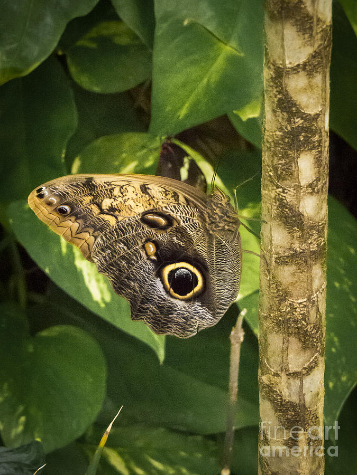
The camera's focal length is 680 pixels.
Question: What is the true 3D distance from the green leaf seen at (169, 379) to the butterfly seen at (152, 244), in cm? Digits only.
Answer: 12.7

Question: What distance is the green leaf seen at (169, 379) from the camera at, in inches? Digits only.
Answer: 13.6

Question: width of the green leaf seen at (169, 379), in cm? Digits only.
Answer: 7.3

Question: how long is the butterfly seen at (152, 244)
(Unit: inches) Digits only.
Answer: 3.0

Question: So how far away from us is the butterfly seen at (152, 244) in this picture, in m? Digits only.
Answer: 0.240

